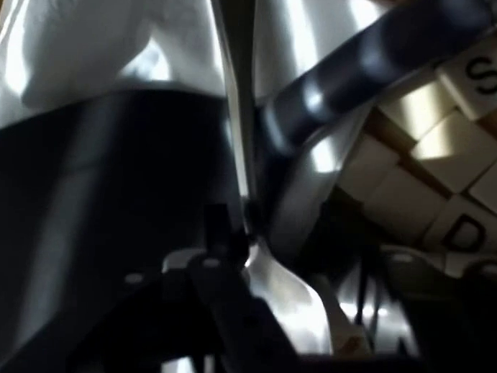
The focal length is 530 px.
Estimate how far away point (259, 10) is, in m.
0.16
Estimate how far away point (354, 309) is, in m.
0.14
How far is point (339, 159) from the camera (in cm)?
15.5
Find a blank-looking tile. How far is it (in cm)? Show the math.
Position in the image: (457, 150)
Endpoints: (434, 127), (480, 174)
Span in pixels = √((480 − 434)² + (174 − 127)²) = 66 px
True span ≈ 1.9 cm
Distance = focal length × true span ÷ span in pixels = 530 × 1.9 ÷ 66 = 15.3 cm
